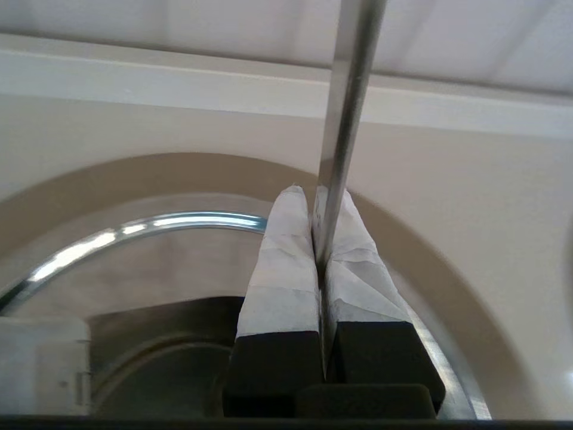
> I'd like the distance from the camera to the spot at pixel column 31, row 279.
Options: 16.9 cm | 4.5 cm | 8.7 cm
16.9 cm
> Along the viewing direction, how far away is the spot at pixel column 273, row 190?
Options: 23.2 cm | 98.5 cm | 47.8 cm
23.2 cm
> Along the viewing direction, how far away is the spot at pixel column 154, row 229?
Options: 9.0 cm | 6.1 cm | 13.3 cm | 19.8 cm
19.8 cm
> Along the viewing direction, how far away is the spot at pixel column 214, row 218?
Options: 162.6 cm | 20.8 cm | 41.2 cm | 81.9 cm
20.8 cm
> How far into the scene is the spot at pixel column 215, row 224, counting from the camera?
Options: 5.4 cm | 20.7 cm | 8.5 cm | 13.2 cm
20.7 cm
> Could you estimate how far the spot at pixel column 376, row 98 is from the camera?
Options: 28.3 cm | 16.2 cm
28.3 cm
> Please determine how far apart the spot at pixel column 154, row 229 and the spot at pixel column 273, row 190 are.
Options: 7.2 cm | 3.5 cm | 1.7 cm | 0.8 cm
7.2 cm
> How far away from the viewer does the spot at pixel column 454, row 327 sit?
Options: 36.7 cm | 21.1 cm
21.1 cm
